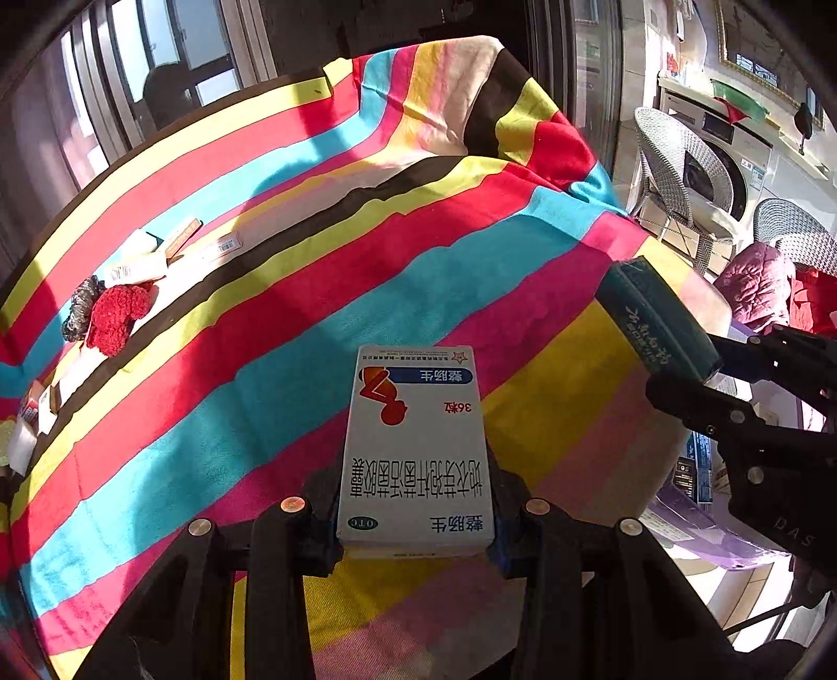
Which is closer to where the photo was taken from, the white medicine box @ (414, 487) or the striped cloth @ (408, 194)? white medicine box
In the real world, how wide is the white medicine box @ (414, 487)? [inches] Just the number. 1.5
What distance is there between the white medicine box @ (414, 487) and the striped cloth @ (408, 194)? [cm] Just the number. 28.3
